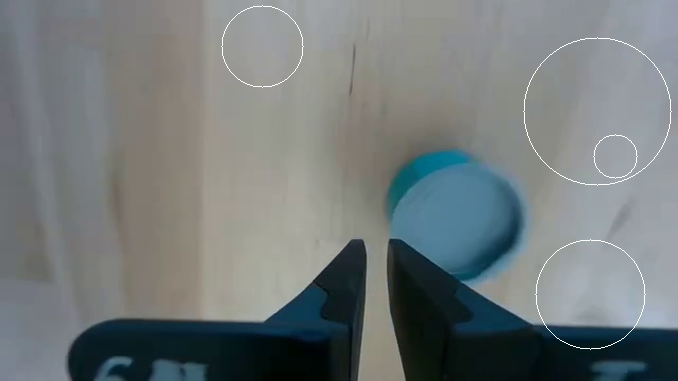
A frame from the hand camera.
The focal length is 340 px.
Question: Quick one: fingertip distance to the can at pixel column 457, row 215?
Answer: 7.9 cm.

